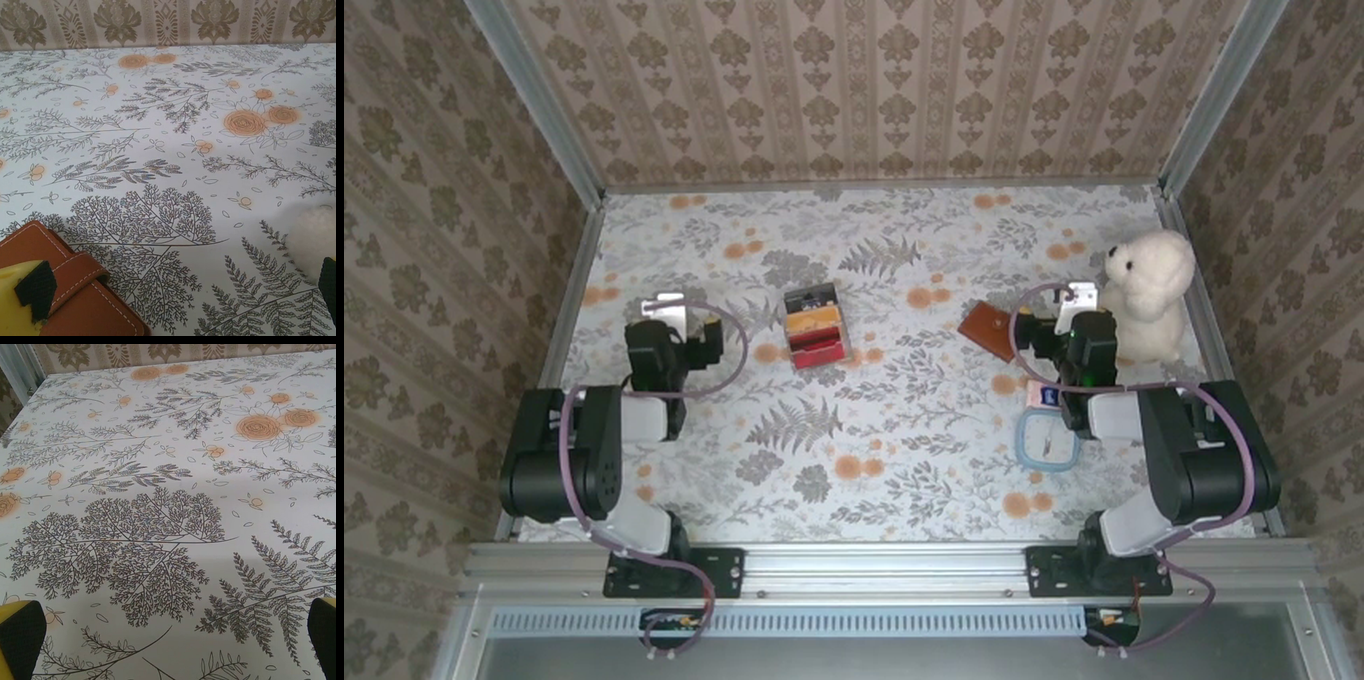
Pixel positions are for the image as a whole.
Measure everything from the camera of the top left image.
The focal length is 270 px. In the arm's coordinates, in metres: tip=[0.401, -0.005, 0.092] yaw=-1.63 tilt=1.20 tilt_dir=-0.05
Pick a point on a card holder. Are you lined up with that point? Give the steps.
Card holder: at (63, 294)
Going straight down, the gripper lands at: (191, 330)
Gap right in the image ~ -0.067 m
Gap up in the image ~ 0.012 m
Image right, in the arm's axes = (cos(yaw), sin(yaw)) = (cos(-1.63), sin(-1.63)) = (-0.059, -0.998)
Image up, in the arm's axes = (-sin(yaw), cos(yaw)) = (0.998, -0.059)
Move = gap right * image right + gap up * image up = -0.067 * (-0.059, -0.998) + 0.012 * (0.998, -0.059) = (0.016, 0.066) m
Goal = tip + move = (0.401, -0.005) + (0.016, 0.066) = (0.417, 0.061) m
Distance to move = sqrt(0.016**2 + 0.066**2) = 0.068 m
Lined up (within 0.02 m)? 0.068 >= 0.02, so no
